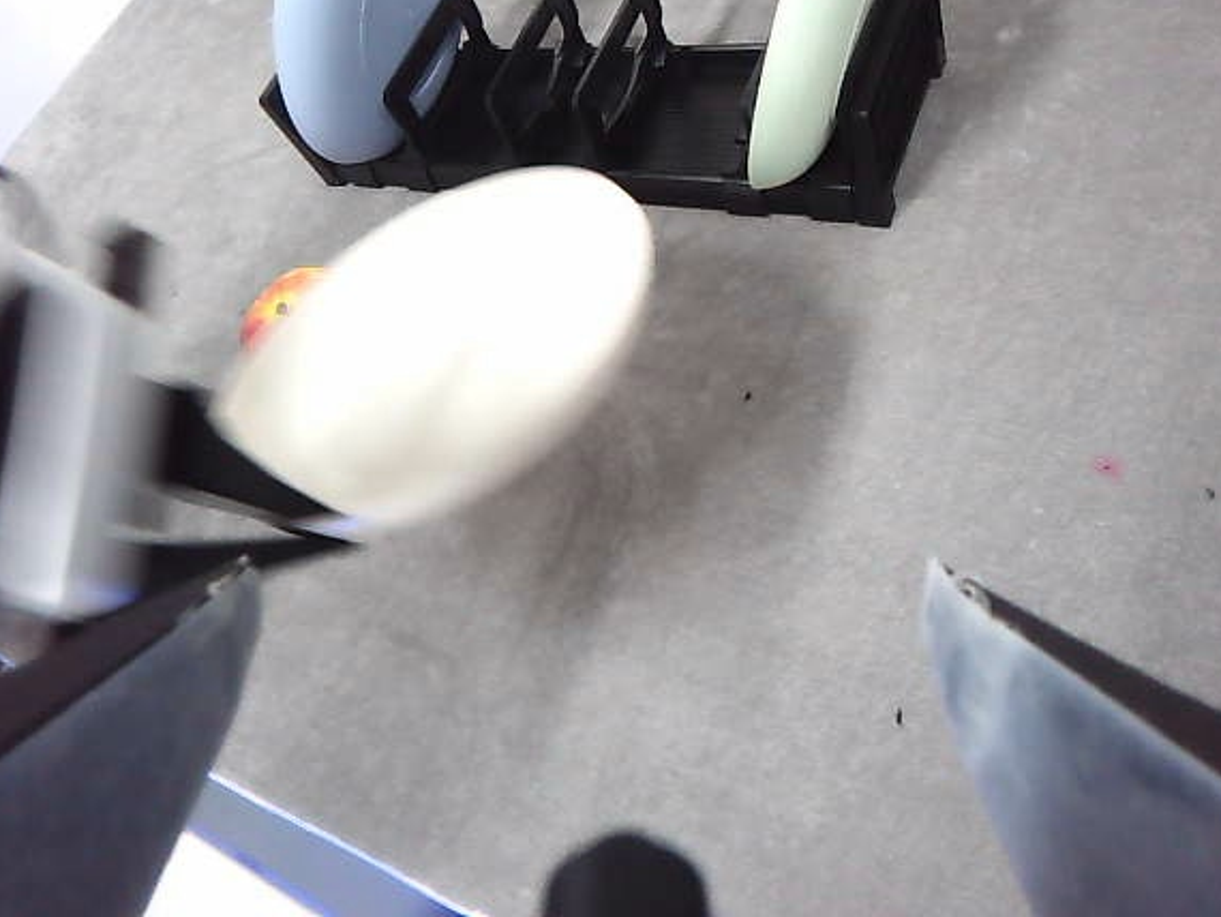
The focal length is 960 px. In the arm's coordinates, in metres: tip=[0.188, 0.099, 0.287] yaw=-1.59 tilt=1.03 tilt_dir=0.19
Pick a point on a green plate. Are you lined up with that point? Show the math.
Green plate: at (821, 26)
Going straight down, the gripper lands at: (861, 902)
Offset right in the picture ~ 0.043 m, ignoring height (the point only appears left of the landing spot because of the viewpoint)
Offset up in the picture ~ 0.280 m
Picture right, in the arm's axes = (cos(yaw), sin(yaw)) = (cos(-1.59), sin(-1.59)) = (-0.019, -1.000)
Picture up, in the arm's axes = (-sin(yaw), cos(yaw)) = (1.000, -0.019)
Move = offset right * picture right + offset up * picture up = 0.043 * (-0.019, -1.000) + 0.280 * (1.000, -0.019) = (0.279, -0.048) m
Goal = tip + move = (0.188, 0.099) + (0.279, -0.048) = (0.467, 0.051) m
Distance to move = sqrt(0.279**2 + (-0.048)**2) = 0.283 m
Lined up (within 0.02 m)? 0.283 >= 0.02, so no
